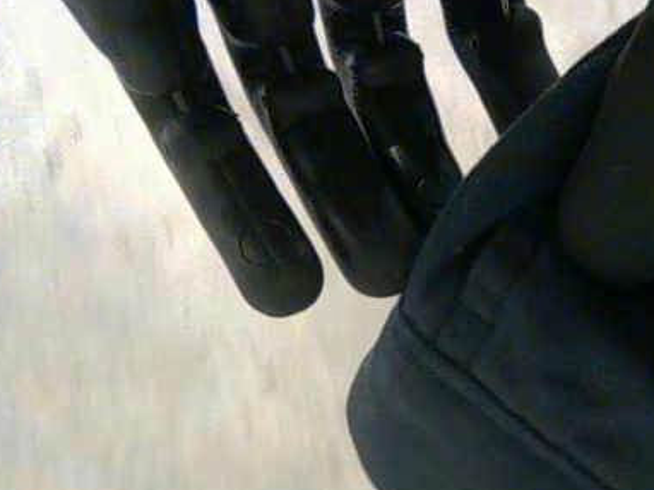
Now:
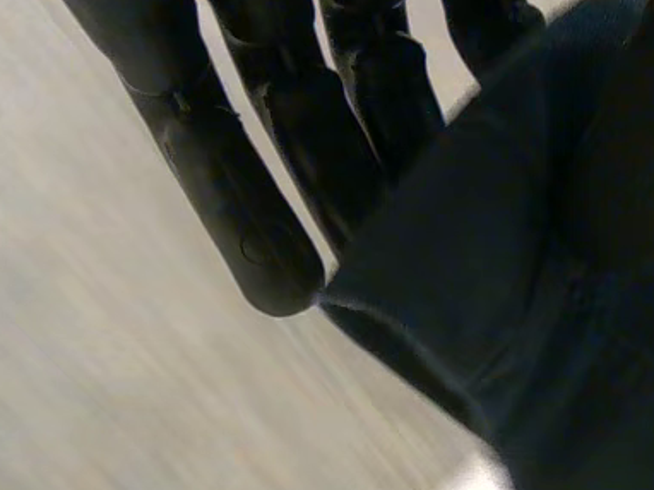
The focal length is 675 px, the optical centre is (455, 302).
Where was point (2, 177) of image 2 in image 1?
[295, 399]
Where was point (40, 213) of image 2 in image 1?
[330, 433]
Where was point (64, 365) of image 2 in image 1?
out of view
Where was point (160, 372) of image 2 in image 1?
out of view
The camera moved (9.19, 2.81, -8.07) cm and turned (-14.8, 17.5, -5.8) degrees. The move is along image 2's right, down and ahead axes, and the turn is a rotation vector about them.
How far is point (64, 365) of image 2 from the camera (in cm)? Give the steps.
Same point in image 1: out of view, so can't triangulate
Depth by eye ≈ 56.3 cm
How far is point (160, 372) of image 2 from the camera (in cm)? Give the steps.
Same point in image 1: out of view, so can't triangulate
Depth by eye ≈ 59.2 cm
